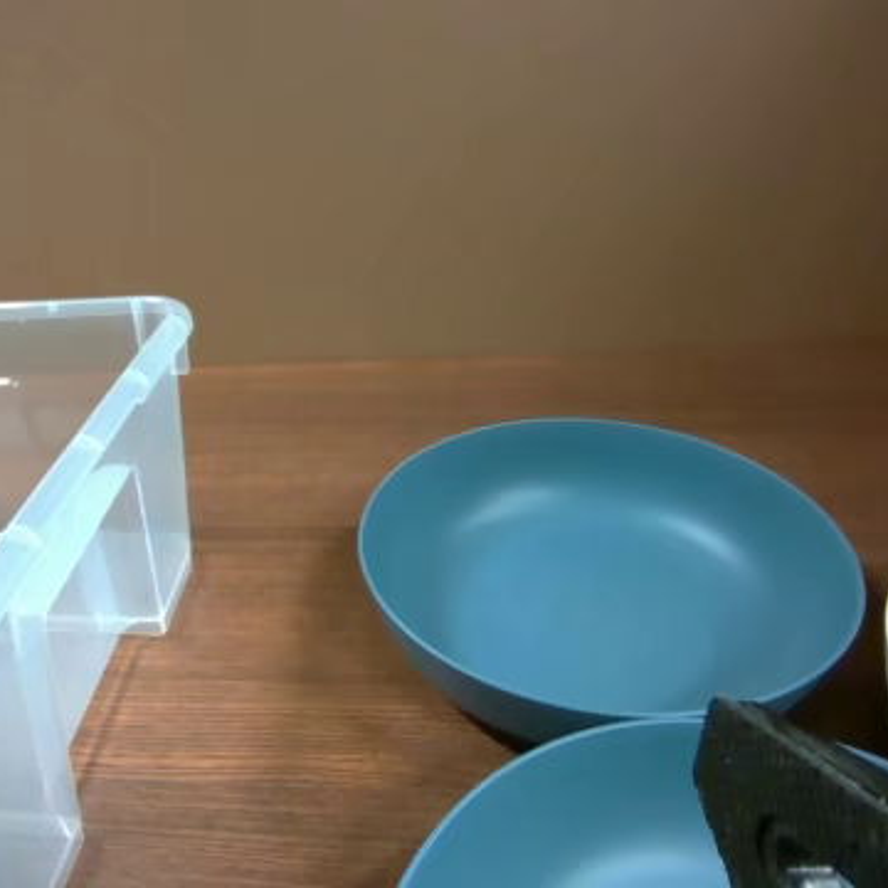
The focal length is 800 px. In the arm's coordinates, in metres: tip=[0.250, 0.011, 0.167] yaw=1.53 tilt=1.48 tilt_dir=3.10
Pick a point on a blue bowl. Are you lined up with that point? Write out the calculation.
Blue bowl: pixel (615, 578)
Where the gripper would land if it went straight down: below the image
Offset right in the image ≈ 0.122 m
Offset up in the image ≈ 0.234 m
Image right, in the arm's axes = (cos(yaw), sin(yaw)) = (cos(1.53), sin(1.53)) = (0.041, 0.999)
Image up, in the arm's axes = (-sin(yaw), cos(yaw)) = (-0.999, 0.041)
Move = offset right × image right + offset up × image up = 0.122 × (0.041, 0.999) + 0.234 × (-0.999, 0.041) = (-0.229, 0.131) m
Target = tip + move = (0.250, 0.011) + (-0.229, 0.131) = (0.021, 0.142) m
Length of the move = √((-0.229)² + 0.131²) = 0.264 m
Lined up (within 0.02 m)? 0.264 ≥ 0.02, so no
